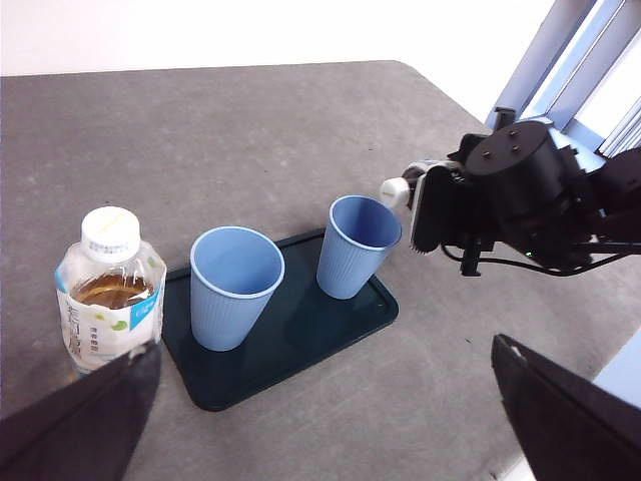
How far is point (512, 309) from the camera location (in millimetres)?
644

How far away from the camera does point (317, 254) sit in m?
0.600

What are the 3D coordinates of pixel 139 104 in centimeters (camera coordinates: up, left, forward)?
(21.1, 29.1, 70.4)

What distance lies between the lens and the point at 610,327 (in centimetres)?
68.0

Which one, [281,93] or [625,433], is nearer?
[625,433]

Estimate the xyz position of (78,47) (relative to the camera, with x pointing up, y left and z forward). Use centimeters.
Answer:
(29.1, 37.4, 68.4)

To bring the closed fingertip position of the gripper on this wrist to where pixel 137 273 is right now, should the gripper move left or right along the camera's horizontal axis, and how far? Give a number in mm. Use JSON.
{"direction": "left", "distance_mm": 120}

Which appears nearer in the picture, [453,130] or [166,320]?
[166,320]

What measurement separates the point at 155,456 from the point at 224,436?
0.191ft

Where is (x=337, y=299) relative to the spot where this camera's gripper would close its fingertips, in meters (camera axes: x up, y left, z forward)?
(-0.041, -0.010, 0.432)

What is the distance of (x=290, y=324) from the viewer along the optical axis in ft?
1.668

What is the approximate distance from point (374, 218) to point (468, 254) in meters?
0.131

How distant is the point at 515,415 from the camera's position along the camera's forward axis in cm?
10.9

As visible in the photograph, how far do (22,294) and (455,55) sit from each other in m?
1.249

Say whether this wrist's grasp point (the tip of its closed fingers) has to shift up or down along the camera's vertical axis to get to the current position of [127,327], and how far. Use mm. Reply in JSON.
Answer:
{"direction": "down", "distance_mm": 25}

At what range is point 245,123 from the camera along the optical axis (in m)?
0.761

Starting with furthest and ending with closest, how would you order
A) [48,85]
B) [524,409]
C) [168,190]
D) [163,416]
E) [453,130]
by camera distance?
1. [453,130]
2. [48,85]
3. [168,190]
4. [163,416]
5. [524,409]

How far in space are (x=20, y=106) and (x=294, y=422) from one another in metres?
0.555

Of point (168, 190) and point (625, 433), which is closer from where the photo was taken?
point (625, 433)

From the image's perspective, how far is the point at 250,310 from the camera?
405mm

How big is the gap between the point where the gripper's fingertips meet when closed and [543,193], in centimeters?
28.8

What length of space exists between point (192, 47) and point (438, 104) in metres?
0.557

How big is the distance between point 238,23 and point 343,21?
0.257 m

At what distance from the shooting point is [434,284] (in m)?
0.629

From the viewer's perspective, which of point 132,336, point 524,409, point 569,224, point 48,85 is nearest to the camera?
point 524,409

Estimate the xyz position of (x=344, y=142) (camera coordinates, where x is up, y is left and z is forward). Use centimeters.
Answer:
(17.7, -2.8, 81.7)

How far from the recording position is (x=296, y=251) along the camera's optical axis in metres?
0.591
